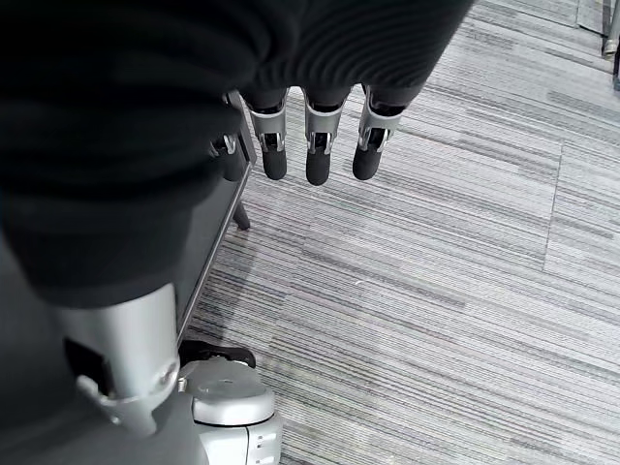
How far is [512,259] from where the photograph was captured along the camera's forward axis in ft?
1.96

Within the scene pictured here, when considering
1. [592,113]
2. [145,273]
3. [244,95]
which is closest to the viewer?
[145,273]

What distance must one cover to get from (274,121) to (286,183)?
19.17 inches

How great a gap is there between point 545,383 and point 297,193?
57.1 cm

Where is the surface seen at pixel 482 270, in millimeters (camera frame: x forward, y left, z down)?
(591, -358, 46)

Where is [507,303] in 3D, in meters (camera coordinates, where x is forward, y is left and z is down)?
(0.578, -0.396, 0.107)

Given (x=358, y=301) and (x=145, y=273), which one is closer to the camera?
(x=145, y=273)

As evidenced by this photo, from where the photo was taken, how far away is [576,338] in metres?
0.56

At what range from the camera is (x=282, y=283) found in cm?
58.4

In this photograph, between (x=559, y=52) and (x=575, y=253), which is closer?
(x=575, y=253)

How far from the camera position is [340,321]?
0.57 meters

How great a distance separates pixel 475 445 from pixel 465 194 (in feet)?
1.51

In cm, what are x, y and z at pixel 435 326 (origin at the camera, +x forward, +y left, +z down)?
(56.9, -25.8, 14.8)

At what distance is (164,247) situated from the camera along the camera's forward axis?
7.1cm

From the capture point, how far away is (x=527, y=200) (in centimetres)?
62.1

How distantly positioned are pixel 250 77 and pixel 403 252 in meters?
0.57

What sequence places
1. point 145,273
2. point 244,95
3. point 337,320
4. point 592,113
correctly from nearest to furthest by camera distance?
point 145,273 < point 244,95 < point 337,320 < point 592,113

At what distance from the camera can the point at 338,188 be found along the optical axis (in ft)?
2.04

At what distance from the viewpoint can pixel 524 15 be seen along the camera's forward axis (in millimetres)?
709

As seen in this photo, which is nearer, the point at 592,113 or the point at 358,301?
the point at 358,301

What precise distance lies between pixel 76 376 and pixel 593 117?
0.96m

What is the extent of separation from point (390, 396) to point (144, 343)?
563 millimetres

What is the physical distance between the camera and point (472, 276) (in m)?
0.59
